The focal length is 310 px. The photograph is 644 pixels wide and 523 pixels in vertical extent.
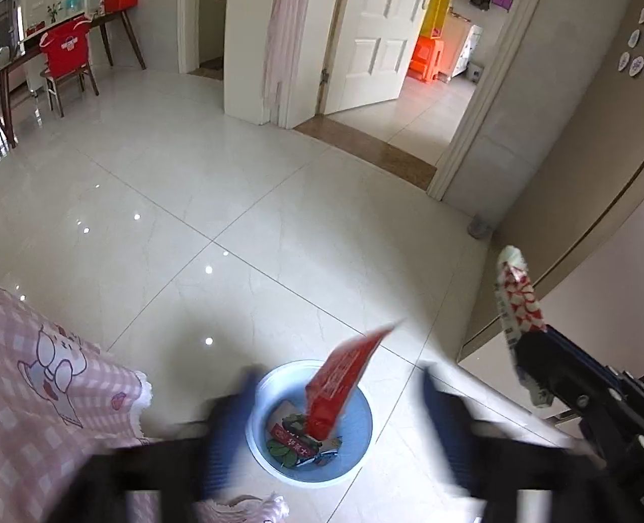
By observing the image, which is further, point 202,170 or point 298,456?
point 202,170

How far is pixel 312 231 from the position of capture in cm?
109.1

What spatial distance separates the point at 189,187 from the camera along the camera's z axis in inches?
45.56

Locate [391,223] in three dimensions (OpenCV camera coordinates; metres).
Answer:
(0.267, -0.152, 1.178)

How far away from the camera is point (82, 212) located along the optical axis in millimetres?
1019

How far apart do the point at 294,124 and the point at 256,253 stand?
0.891 m

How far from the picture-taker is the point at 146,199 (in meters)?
1.093

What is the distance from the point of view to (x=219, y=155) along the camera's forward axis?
4.282 feet

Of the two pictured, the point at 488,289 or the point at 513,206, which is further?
the point at 513,206

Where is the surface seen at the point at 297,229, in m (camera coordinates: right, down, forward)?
(-0.086, -0.113, 1.089)

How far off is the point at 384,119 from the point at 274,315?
4.777 feet

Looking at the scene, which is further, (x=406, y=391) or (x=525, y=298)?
(x=406, y=391)

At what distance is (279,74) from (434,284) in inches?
46.04

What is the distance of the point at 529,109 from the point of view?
84.0cm

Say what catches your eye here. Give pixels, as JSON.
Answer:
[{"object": "red snack wrapper", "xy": [340, 383]}, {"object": "pale blue bin", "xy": [360, 441]}]

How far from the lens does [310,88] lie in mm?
1442

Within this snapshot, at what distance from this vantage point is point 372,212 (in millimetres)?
1200

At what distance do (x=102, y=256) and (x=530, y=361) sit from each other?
1191mm
